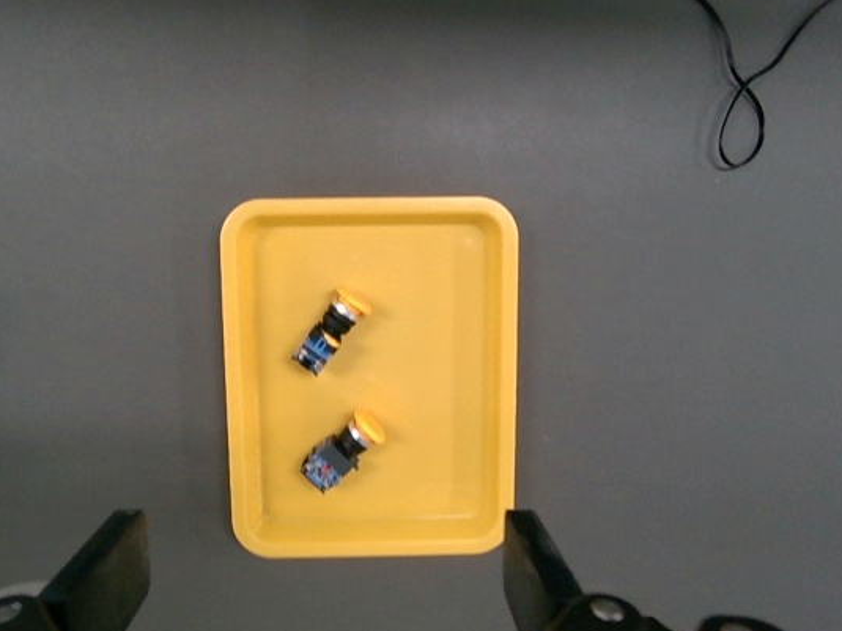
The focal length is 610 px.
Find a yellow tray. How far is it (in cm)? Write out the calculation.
Location: (428, 362)
Opposite edges: (368, 198), (372, 553)
Size in pixels = sqrt((372 - 368)**2 + (553 - 198)**2) = 355 px
Actual size ~ 33.1 cm
Depth = focal length * actual size / size in pixels = 610 * 33.1 / 355 = 56.9 cm
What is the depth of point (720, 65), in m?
0.561
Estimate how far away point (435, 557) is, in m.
0.605
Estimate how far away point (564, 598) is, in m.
0.112
